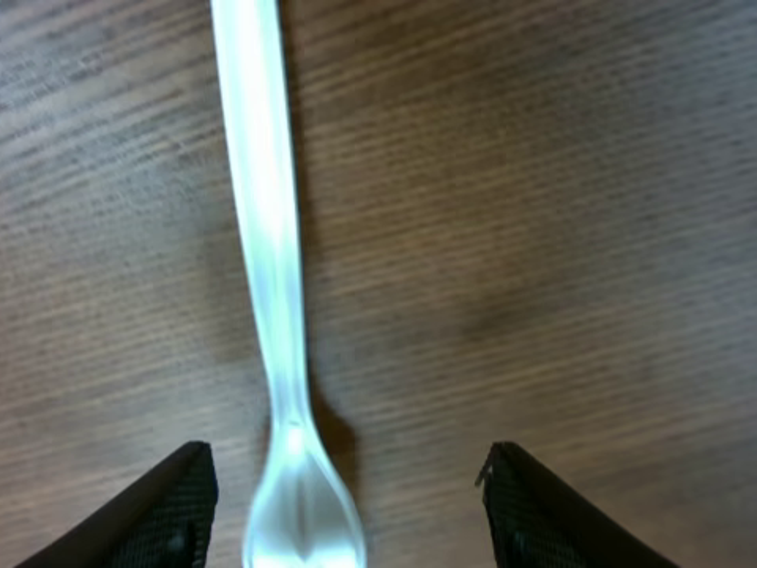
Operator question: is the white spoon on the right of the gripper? nope
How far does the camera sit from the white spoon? 0.112 meters
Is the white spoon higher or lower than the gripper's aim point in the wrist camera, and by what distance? down 0.025 meters
